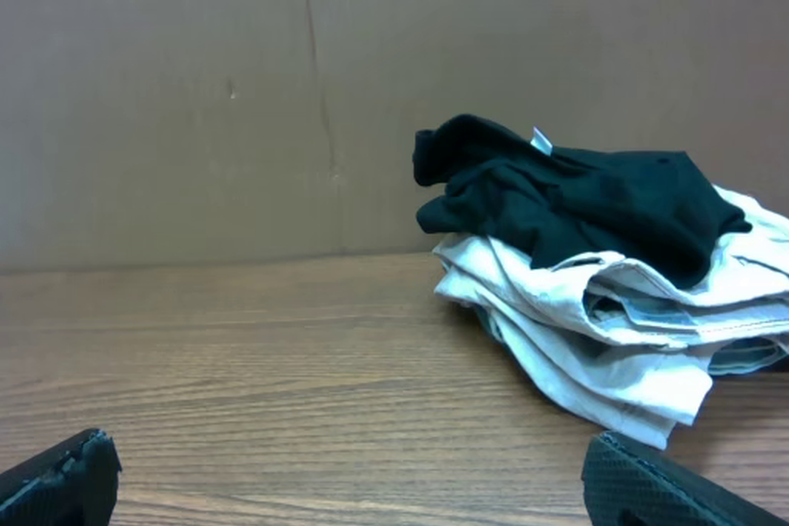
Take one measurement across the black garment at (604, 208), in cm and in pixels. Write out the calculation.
Physical size ≈ 24.9 cm
Opposite edges: (414, 175), (735, 232)
Size in the image = √((735 - 414)² + (232 - 175)²) = 326 px
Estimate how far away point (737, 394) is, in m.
0.345
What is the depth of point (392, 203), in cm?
60.2
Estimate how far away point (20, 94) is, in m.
0.593
